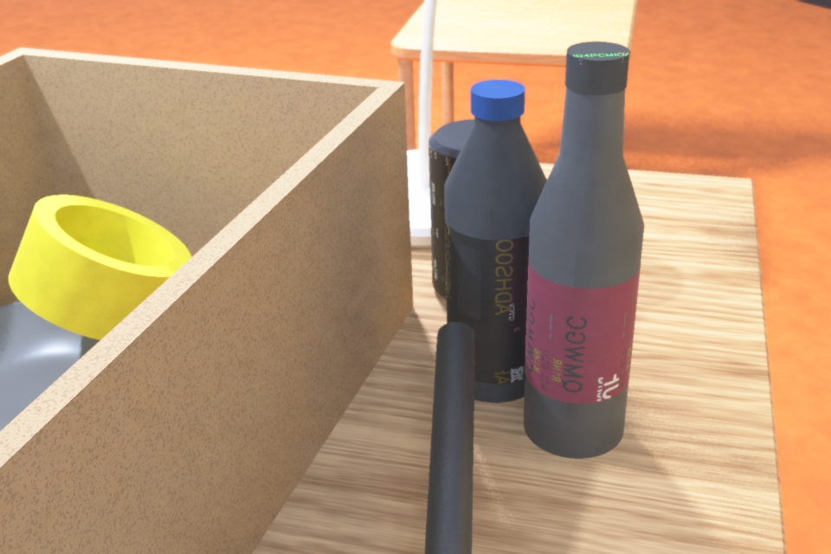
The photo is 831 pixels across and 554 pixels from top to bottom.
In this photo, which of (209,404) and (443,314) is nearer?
(209,404)

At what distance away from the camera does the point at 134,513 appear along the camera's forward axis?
0.390 metres

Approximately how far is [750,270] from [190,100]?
43.0cm

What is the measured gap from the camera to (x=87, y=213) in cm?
62.9

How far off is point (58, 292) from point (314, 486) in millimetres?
188

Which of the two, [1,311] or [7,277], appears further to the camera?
[7,277]

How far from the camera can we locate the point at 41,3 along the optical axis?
12.856ft

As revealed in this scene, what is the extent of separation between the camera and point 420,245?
0.771 meters

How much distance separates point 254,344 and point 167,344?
7.9 cm

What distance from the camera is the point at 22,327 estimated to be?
0.656 m

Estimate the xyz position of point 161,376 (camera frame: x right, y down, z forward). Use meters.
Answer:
(-0.104, 0.041, 0.394)

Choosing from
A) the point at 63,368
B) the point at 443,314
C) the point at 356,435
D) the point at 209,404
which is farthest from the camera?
the point at 443,314

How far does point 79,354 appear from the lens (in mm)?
648

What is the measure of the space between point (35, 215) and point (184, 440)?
0.745ft

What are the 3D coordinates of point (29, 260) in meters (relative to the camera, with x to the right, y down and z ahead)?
(-0.229, -0.010, 0.572)

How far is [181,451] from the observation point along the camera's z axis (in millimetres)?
418

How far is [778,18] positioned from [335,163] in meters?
3.287

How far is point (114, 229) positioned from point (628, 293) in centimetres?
34.3

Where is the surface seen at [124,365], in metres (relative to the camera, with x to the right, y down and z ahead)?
(-0.111, 0.034, 0.368)

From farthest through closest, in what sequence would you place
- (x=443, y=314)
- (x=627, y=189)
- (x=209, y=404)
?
(x=443, y=314)
(x=627, y=189)
(x=209, y=404)

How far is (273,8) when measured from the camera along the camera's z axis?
374.8 centimetres

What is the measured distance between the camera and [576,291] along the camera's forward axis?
50.0 centimetres

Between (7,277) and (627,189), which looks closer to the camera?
(627,189)
